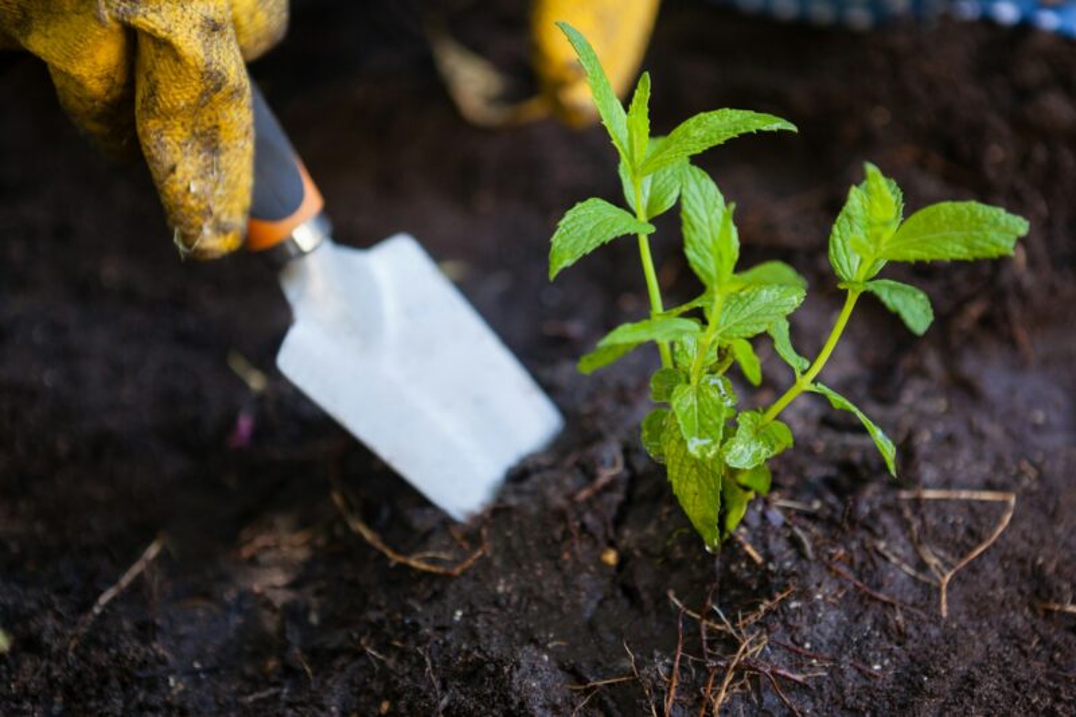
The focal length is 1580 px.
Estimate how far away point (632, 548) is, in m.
0.619
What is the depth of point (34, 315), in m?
0.786
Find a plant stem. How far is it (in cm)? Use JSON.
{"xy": [650, 271], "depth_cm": 56.5}
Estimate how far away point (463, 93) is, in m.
0.875
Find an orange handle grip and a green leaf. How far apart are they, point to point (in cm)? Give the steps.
Orange handle grip: pixel (277, 183), depth ≈ 63.8 cm
Green leaf: pixel (955, 233), depth ≈ 51.8 cm
Offset across the image ≈ 24.5 cm
Depth offset = 63.8 - 51.8 = 12.0 cm
Total distance = √(offset across the image² + depth offset²) = √(24.5² + 12.0²) = 27.3 cm
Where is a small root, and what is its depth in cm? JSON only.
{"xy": [398, 556], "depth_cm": 63.9}
